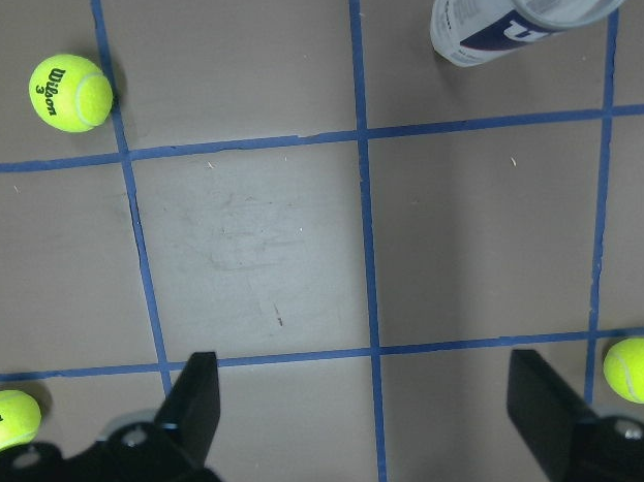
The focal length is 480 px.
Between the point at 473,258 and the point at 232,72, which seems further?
the point at 473,258

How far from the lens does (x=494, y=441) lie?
0.556 meters

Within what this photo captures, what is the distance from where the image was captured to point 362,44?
448mm

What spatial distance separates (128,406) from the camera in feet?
1.810

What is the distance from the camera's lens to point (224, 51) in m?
0.452

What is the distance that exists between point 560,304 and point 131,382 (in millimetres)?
478

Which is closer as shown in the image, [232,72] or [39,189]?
[232,72]

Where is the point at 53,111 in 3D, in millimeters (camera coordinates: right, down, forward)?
(-227, -109, 410)

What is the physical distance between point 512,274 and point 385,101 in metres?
0.222

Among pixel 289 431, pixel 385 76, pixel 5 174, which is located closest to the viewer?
pixel 385 76

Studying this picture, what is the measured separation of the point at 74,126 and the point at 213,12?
0.161 meters

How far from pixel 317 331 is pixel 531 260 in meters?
0.237

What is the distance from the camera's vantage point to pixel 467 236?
0.494 m

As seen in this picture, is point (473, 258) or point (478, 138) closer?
point (478, 138)

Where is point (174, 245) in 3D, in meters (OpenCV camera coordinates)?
(-0.153, 0.004, 0.502)

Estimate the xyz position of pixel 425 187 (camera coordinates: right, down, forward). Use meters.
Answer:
(0.103, -0.054, 0.482)

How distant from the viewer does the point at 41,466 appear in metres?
0.091

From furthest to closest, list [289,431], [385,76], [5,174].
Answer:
1. [289,431]
2. [5,174]
3. [385,76]

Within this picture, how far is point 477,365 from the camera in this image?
53.2cm

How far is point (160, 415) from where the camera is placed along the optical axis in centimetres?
11.0

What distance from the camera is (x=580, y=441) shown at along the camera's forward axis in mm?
104

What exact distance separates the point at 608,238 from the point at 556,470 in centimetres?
45.4

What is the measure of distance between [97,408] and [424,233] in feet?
1.364
